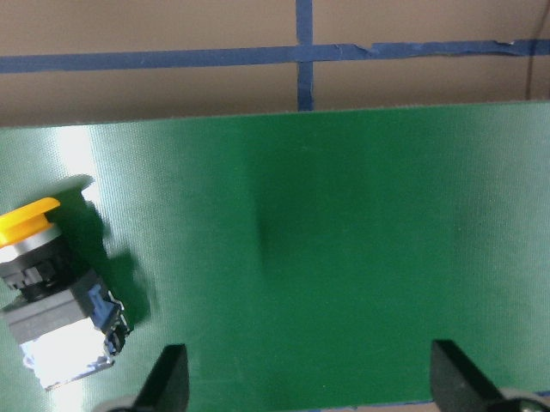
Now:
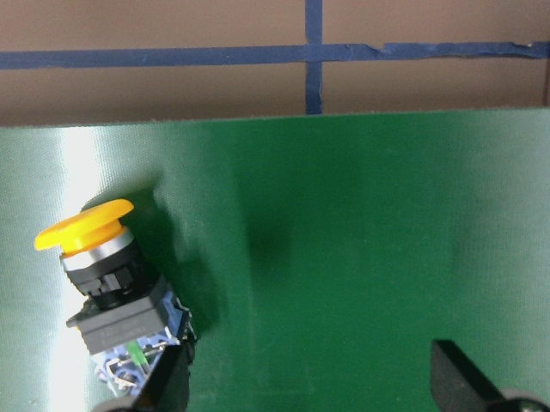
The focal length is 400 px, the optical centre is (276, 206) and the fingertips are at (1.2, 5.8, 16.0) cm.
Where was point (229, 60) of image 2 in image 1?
[224, 61]
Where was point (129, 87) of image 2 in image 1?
[127, 88]
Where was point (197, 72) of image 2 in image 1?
[192, 73]
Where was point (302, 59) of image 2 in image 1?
[294, 59]
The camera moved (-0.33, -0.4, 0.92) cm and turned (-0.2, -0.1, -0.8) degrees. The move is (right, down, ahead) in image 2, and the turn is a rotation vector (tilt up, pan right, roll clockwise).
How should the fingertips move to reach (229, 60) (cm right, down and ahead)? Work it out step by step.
In image 1: (224, 61)
Lens distortion: small
With the camera's turn undone = (224, 61) rotated by (0.2, 0.1, 0.8) degrees = (227, 59)
Disparity in x = 227 − 229 = -2 px, too small to triangulate
Estimated depth ≈ 23.8 cm
Right of the camera = (x − centre x) × depth ÷ focal length = (229 − 276) × 23.8 ÷ 400 = -2.8 cm
Down from the camera = (y − centre y) × depth ÷ focal length = (60 − 206) × 23.8 ÷ 400 = -8.7 cm
Offset = (right, down, depth) − fingertips = (-2.8, -8.7, 23.8) − (1.2, 5.8, 16.0) = (-4.0, -14.5, 7.8) cm
Between the fingers? no
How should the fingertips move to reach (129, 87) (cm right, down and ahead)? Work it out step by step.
In image 1: (127, 88)
Lens distortion: small
With the camera's turn undone = (127, 88) rotated by (0.2, 0.1, 0.8) degrees = (129, 84)
Disparity in y = 84 − 87 = -3 px, too small to triangulate
Estimated depth ≈ 23.9 cm
Right of the camera = (x − centre x) × depth ÷ focal length = (129 − 276) × 23.9 ÷ 400 = -8.8 cm
Down from the camera = (y − centre y) × depth ÷ focal length = (87 − 206) × 23.9 ÷ 400 = -7.1 cm
Offset = (right, down, depth) − fingertips = (-8.8, -7.1, 23.9) − (1.2, 5.8, 16.0) = (-10.0, -12.9, 7.9) cm
Between the fingers? no
